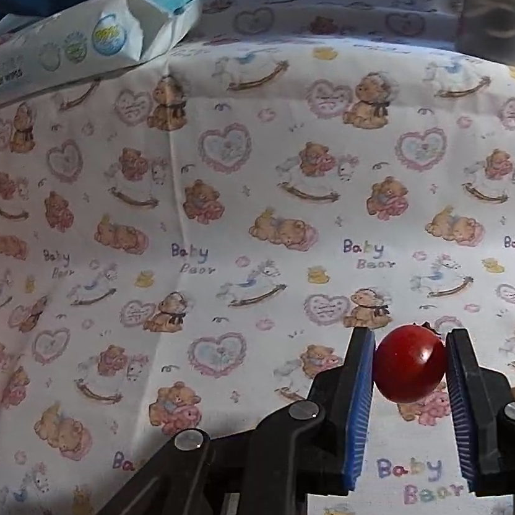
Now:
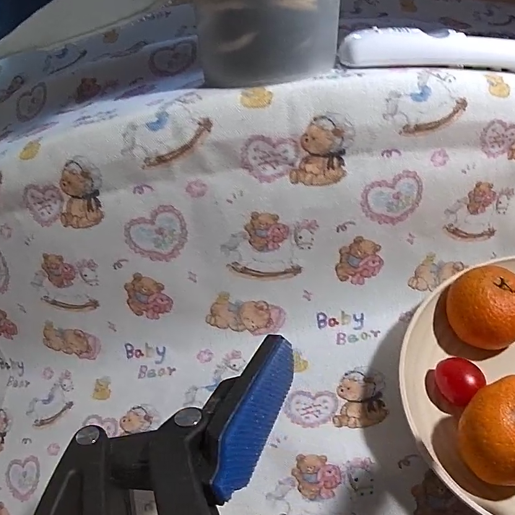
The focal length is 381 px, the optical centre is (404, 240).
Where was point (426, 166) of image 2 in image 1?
out of view
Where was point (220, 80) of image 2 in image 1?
[479, 52]
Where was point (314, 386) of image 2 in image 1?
[514, 282]
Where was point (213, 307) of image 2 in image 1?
[436, 217]
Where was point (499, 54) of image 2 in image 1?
out of view
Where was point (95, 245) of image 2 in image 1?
[365, 145]
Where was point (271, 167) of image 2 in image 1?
[514, 121]
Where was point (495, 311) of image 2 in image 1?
out of view
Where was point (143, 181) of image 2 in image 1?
[429, 105]
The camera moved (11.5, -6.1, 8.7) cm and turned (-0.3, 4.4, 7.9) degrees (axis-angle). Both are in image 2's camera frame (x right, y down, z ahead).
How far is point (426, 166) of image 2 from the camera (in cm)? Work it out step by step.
In image 1: out of view, so can't triangulate
Depth by eye ≈ 21.2 cm
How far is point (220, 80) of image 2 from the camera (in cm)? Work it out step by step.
In image 1: (479, 52)
Lens distortion: too large to triangulate
Depth by eye ≈ 16.6 cm
